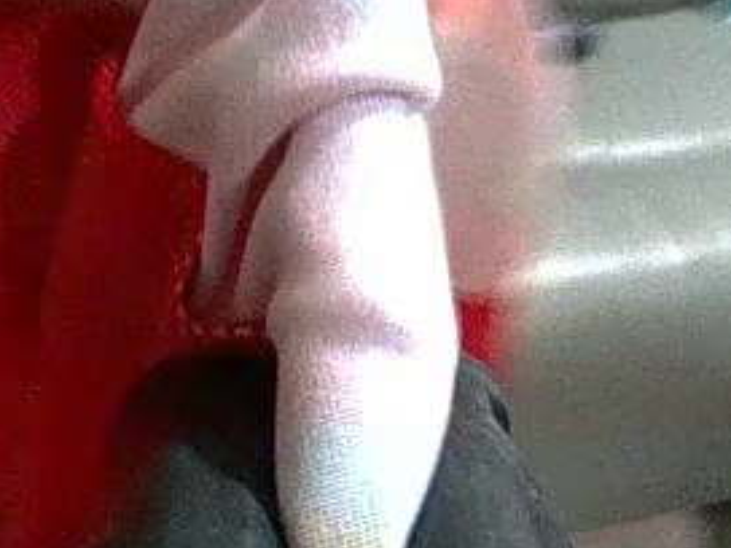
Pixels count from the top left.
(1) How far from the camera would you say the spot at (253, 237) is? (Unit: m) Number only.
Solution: 0.078
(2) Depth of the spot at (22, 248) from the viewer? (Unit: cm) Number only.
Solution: 11.4
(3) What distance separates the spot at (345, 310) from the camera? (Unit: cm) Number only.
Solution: 6.8
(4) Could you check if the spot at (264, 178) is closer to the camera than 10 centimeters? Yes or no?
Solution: yes
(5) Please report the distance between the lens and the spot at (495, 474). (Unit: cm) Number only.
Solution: 6.9
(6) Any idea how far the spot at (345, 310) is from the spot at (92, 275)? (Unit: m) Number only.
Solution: 0.040
